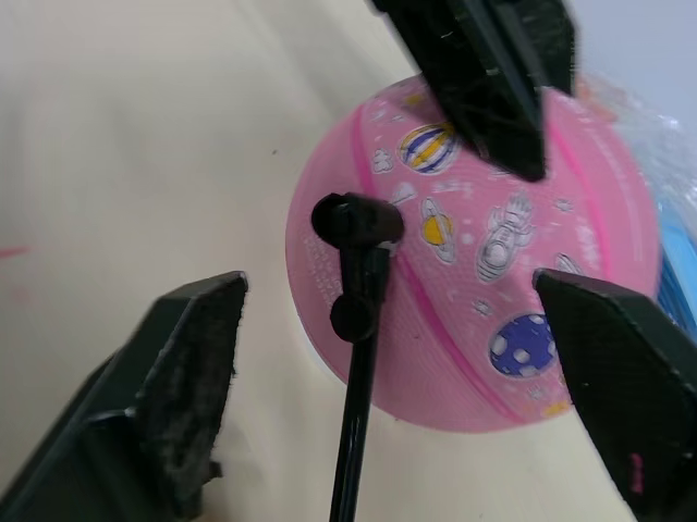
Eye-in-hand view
1. From the camera, how far is the black fitting near (355, 221)? Roughly is fine.
10 cm
2. From the camera, how far is pixel (610, 240)? Roughly is fine.
12 cm
3. From the camera, how far is pixel (484, 166)? Roughly is fine.
12 cm
4. From the camera, how far is pixel (572, 350)? Roughly is fine.
9 cm
5. From the camera, how far is pixel (488, 21)? Roughly is fine.
11 cm
6. From the camera, how far is pixel (431, 263)? Roughly is fine.
12 cm
